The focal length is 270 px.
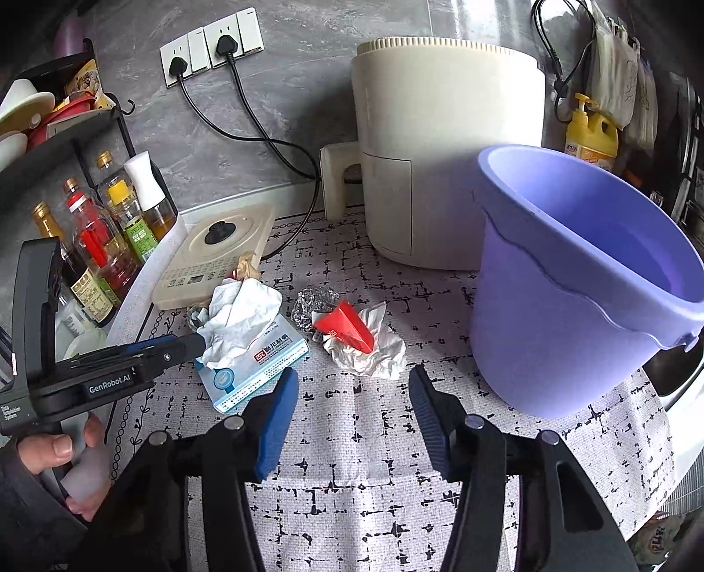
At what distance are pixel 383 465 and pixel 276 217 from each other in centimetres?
42.1

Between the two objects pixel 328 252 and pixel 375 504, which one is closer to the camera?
pixel 375 504

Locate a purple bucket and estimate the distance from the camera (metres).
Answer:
[572, 286], 0.079 metres

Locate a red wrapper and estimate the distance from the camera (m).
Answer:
(348, 328), 0.209 m

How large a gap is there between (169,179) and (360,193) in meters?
0.37

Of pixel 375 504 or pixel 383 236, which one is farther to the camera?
pixel 383 236

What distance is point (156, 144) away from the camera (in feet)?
1.10

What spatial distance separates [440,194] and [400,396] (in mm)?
186

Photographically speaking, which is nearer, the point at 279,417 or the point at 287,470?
the point at 279,417

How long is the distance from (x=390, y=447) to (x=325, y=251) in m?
0.26

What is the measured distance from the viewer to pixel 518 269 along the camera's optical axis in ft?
0.38

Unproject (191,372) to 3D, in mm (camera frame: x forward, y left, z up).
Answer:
(251, 175, -77)

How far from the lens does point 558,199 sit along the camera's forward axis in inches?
7.19

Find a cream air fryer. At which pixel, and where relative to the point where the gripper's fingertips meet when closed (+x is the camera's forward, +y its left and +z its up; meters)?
[445, 145], offset (0.067, -0.079, 0.171)

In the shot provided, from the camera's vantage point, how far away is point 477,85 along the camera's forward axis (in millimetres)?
149

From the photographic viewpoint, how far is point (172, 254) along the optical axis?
40.8 centimetres

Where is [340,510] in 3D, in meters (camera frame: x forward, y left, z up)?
(0.153, 0.008, -0.151)

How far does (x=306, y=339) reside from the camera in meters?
0.27

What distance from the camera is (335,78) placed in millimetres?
309

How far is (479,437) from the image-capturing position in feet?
0.22
